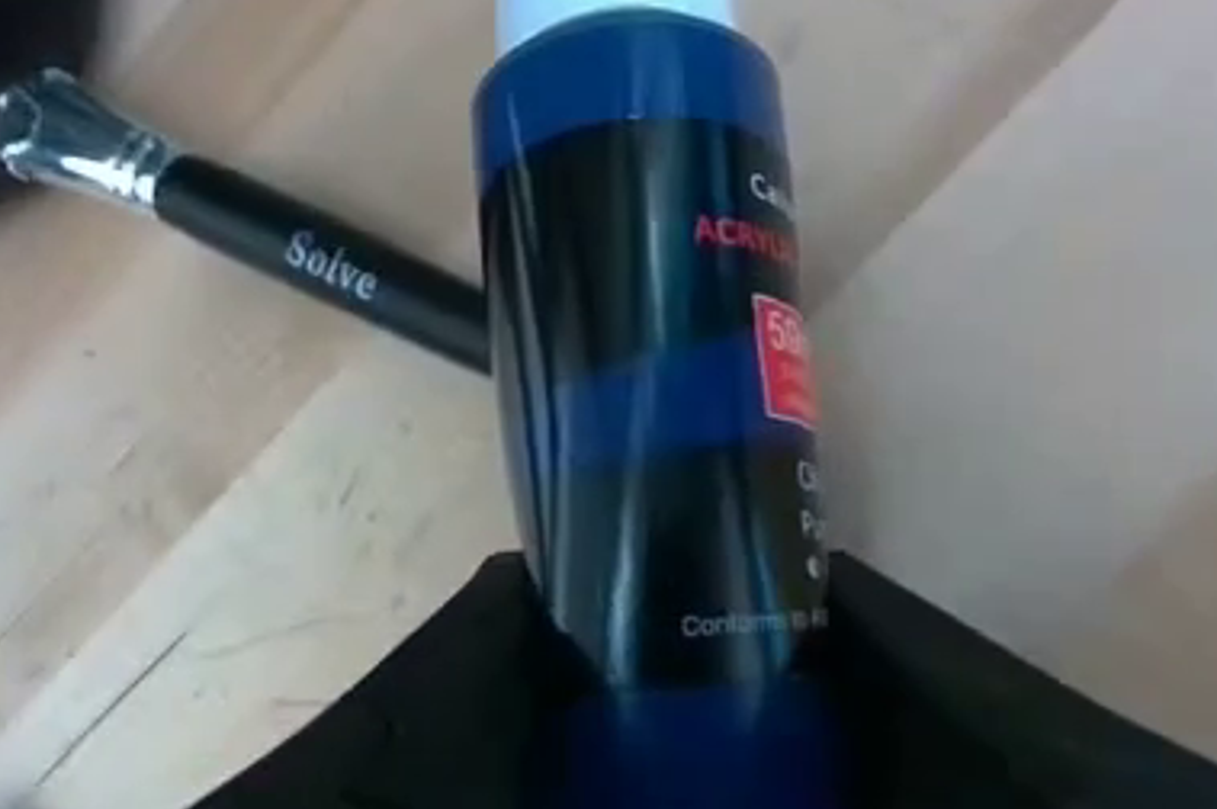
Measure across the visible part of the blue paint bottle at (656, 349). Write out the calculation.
Real size ≈ 3.0 cm
Edge pixels: (493, 364), (803, 337)
Size in pixels = √((803 - 493)² + (364 - 337)²) = 311 px
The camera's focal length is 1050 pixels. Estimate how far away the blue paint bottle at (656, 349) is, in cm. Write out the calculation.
Distance from the camera = focal length · real size / size in pixels = 1050 · 3.0 / 311 = 10.1 cm
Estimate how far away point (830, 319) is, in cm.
12.7
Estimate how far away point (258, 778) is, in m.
0.063
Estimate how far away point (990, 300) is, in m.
0.121
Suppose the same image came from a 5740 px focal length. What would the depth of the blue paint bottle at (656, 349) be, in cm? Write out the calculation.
Distance from the camera = focal length · real size / size in pixels = 5740 · 3.0 / 311 = 55.4 cm
